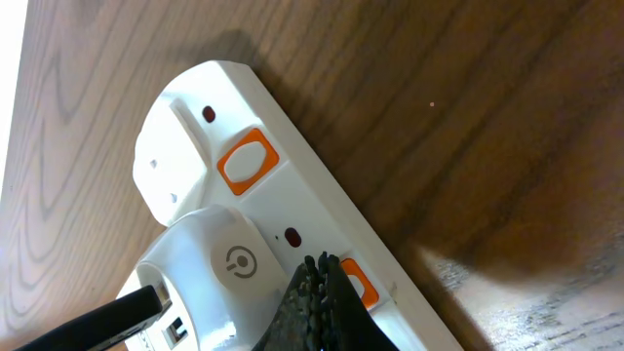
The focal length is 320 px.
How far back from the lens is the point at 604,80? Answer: 3.0in
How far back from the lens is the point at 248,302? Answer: 3.2in
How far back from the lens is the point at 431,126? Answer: 3.9in
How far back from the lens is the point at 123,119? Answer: 8.1in
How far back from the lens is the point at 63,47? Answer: 9.4in
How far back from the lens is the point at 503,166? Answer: 3.6in
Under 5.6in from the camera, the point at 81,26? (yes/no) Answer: No
